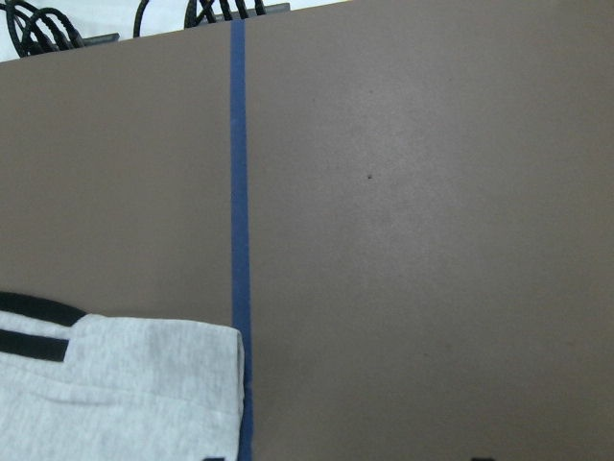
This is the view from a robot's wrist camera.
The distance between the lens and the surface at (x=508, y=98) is 26.2 cm.
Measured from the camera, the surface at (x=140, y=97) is 29.8 cm away.
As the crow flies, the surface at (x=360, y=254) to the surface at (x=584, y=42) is 19.3 cm.
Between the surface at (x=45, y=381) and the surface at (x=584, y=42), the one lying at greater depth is the surface at (x=584, y=42).
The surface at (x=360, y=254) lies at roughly 23.7 cm from the camera.
